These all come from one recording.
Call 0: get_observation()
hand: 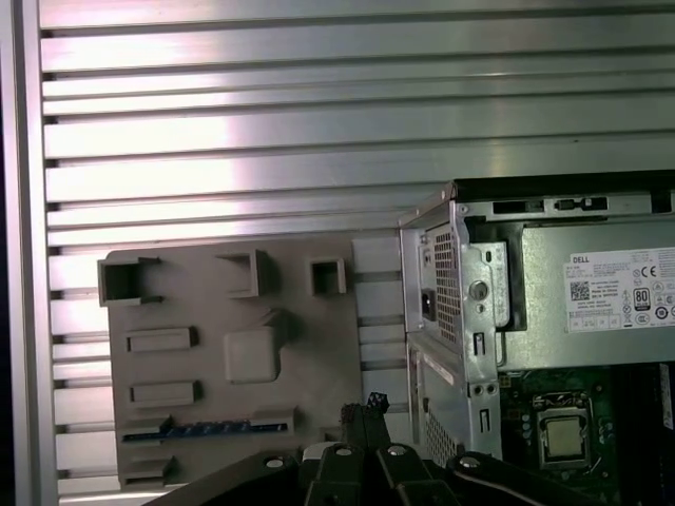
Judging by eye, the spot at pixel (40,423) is 37 cm from the camera.
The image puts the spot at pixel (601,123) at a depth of 39 cm.
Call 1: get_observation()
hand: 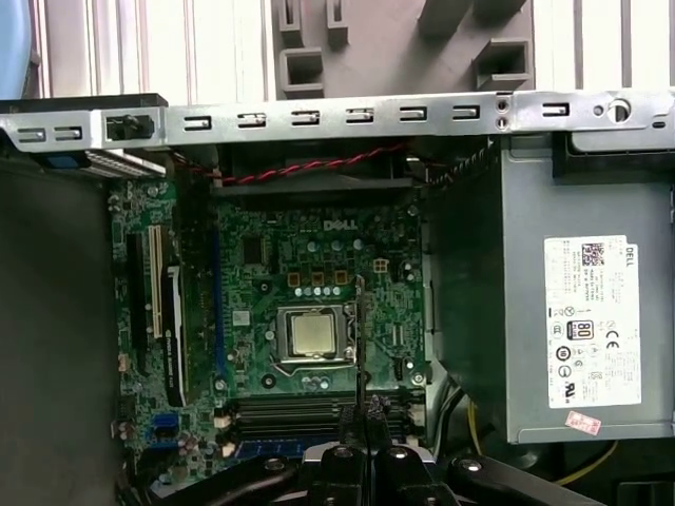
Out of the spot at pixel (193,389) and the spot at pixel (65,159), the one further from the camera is the spot at pixel (193,389).
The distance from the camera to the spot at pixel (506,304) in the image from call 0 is 21 cm.
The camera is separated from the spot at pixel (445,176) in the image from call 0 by 38 cm.
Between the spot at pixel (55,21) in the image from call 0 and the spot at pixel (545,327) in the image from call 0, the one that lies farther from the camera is the spot at pixel (55,21) in the image from call 0.
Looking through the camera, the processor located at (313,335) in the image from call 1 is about 33 cm away.
